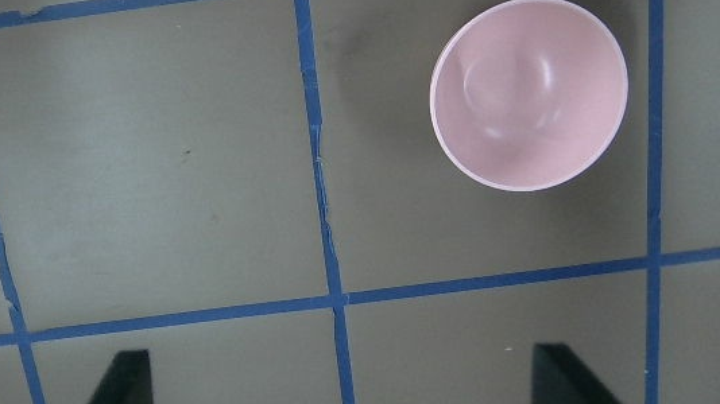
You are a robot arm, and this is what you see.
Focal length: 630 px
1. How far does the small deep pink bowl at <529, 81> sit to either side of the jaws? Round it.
Right by 6 in
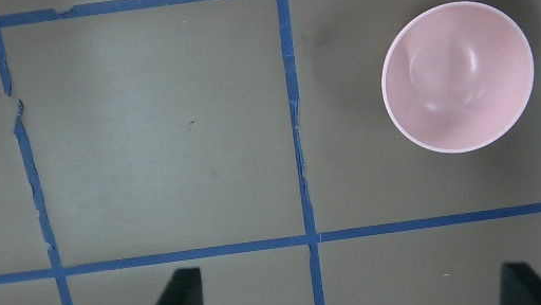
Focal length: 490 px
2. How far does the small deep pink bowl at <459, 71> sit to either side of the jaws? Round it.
Right by 5 in
